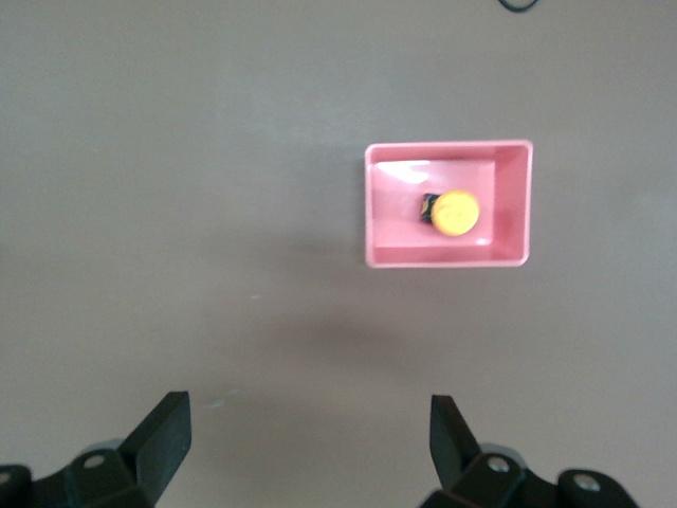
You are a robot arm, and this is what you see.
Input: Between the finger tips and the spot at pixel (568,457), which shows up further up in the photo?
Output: the finger tips
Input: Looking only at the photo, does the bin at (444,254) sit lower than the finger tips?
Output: no
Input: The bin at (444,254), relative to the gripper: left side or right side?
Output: right
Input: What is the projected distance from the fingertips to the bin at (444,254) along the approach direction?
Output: approximately 24.7 centimeters
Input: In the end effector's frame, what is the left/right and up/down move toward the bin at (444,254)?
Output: 11.6 centimeters to the right, then 3.2 centimeters up
